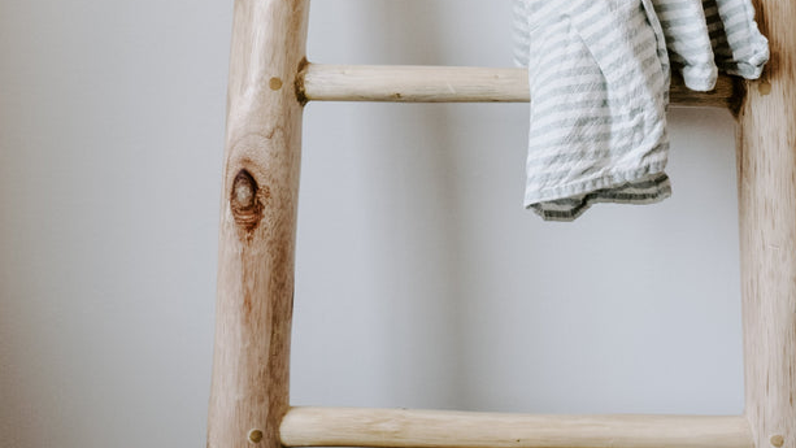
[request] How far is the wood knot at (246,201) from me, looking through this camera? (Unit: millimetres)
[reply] 1199 mm
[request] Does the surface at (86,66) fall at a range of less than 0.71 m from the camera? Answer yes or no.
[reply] no
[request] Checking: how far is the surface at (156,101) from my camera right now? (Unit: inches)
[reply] 52.6 in
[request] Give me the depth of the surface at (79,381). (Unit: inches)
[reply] 52.9 in
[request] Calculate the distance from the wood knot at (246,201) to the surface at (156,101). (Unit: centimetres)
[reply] 18.9 cm
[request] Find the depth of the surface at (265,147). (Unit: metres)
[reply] 1.203 m
